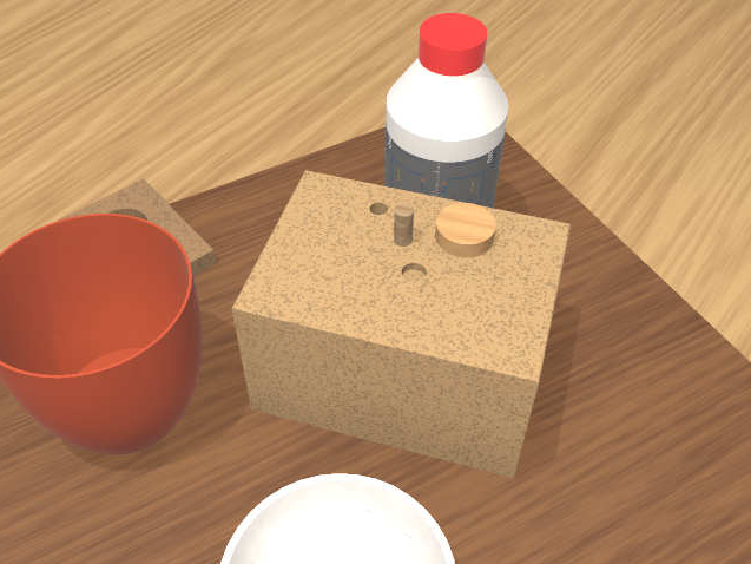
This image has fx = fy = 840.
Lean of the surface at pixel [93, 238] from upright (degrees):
1 deg
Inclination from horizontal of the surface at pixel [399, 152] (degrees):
90 deg
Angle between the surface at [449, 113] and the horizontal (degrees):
57 deg
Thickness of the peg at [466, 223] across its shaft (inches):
1 in
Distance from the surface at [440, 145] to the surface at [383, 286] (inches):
3 in
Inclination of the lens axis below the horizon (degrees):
49 deg
